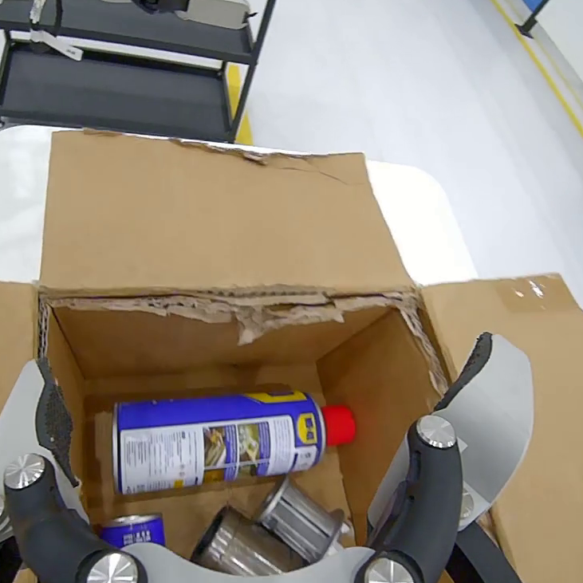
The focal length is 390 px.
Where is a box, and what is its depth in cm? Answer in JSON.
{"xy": [207, 207], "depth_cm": 24.2}
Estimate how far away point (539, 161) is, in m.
1.96
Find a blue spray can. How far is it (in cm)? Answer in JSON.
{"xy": [213, 441], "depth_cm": 27.6}
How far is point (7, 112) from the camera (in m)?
1.22
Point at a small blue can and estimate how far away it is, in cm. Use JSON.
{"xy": [131, 529], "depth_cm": 26.3}
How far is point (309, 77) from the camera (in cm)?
171.0
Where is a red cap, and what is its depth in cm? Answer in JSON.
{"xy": [337, 423], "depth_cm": 32.5}
